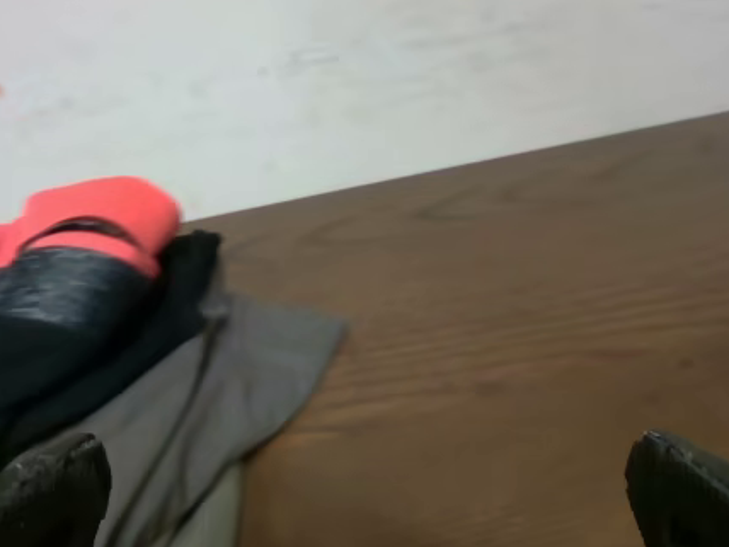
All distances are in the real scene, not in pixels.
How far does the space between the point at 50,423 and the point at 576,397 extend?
10.80 inches

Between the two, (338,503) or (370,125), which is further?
(370,125)

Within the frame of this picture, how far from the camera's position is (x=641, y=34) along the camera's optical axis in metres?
0.617

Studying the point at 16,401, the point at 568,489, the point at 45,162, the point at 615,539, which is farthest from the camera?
the point at 45,162

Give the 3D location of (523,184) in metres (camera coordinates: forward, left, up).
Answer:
(0.584, -0.169, 0.094)

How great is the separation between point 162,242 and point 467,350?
206mm

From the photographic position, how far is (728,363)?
1.098 ft

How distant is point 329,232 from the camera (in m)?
0.546

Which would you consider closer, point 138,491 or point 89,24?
point 138,491

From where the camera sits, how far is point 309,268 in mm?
493

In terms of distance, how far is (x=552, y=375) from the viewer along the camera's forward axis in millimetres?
345

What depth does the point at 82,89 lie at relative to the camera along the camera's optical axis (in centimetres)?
52.2

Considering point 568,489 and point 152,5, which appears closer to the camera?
point 568,489

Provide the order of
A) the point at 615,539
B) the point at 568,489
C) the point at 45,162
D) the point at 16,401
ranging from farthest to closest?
1. the point at 45,162
2. the point at 568,489
3. the point at 615,539
4. the point at 16,401

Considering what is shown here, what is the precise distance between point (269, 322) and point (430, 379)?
0.120 metres

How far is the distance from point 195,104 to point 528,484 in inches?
18.13

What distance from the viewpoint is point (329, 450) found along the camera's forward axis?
12.49 inches

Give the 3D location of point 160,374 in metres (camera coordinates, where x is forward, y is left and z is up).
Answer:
(0.275, 0.101, -0.050)

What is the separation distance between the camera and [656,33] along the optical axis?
0.621 m

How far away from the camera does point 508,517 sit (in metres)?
0.269

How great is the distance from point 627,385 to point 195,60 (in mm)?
467

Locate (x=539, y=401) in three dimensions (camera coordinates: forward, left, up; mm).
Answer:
(329, -104, -76)

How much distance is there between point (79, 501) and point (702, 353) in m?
0.364
